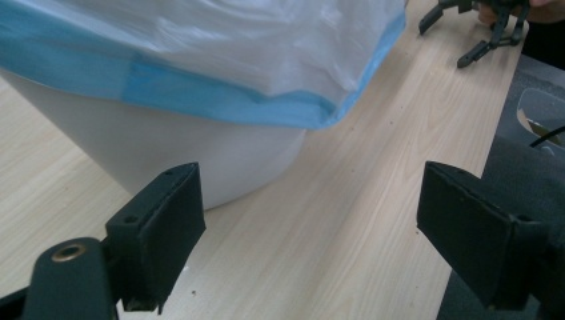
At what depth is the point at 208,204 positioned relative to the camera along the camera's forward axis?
0.865ft

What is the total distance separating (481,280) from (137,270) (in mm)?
82

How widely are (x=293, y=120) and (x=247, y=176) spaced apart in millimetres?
96

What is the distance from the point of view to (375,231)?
0.927 feet

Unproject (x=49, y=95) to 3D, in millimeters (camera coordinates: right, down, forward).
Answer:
(-104, -29, 129)

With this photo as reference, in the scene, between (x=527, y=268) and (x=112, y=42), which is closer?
(x=527, y=268)

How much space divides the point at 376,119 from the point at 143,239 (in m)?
0.330

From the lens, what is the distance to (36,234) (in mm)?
255

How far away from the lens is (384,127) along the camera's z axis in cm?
34.7

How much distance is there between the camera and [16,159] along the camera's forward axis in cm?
28.9

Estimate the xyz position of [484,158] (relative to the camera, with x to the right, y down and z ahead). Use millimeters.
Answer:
(238, -2, 336)

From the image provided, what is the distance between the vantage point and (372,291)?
0.835 feet

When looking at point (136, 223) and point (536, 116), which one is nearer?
point (136, 223)

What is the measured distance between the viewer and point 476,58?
38.9 centimetres

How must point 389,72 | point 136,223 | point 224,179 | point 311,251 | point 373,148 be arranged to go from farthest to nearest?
1. point 389,72
2. point 373,148
3. point 311,251
4. point 224,179
5. point 136,223

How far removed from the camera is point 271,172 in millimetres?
279

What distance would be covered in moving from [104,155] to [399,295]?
0.849ft

